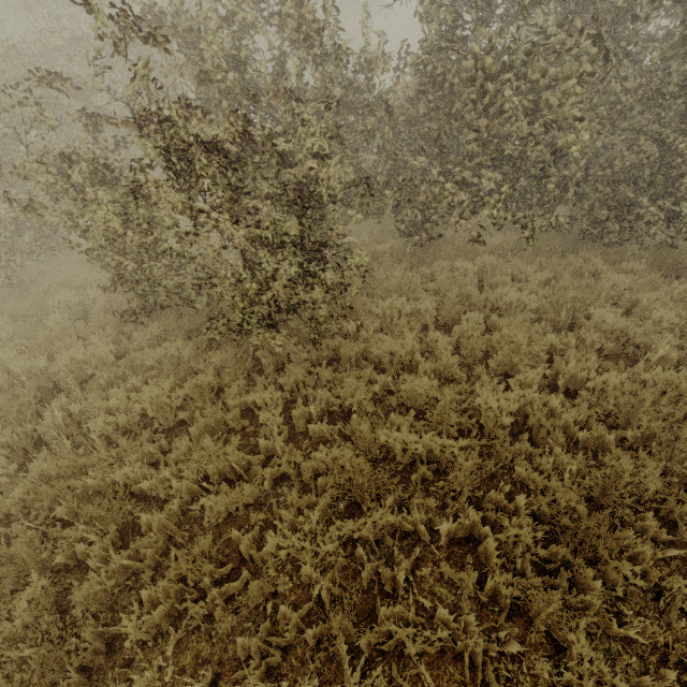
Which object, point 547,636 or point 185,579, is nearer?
point 547,636

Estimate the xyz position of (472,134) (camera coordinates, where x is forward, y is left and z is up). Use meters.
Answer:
(5.34, -2.01, 3.24)

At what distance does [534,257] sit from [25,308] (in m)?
11.6

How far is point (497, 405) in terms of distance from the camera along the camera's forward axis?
416 cm

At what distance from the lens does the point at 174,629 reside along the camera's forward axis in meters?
3.21

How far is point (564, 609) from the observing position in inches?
112

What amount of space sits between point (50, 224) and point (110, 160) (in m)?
1.22

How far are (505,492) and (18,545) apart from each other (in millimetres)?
5067

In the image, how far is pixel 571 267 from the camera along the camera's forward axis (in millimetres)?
7023

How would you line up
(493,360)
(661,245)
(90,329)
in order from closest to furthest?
1. (493,360)
2. (90,329)
3. (661,245)

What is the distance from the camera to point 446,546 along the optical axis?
11.8ft

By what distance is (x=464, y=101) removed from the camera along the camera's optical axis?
5.29 metres

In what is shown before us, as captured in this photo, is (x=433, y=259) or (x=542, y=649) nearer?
(x=542, y=649)

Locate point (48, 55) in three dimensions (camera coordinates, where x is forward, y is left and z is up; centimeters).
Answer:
(929, 797, 779)

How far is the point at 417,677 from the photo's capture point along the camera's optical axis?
284 cm

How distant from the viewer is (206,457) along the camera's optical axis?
4.30 meters

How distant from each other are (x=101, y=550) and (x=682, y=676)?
208 inches

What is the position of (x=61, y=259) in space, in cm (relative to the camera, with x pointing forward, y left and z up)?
(945, 775, 232)

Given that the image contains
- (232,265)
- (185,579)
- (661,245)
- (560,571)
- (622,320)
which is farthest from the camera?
(661,245)

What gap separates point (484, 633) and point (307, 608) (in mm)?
1592

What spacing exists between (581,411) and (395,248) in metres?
5.41

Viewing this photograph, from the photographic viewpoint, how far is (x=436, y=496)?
4016 mm

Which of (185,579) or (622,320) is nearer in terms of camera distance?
(185,579)
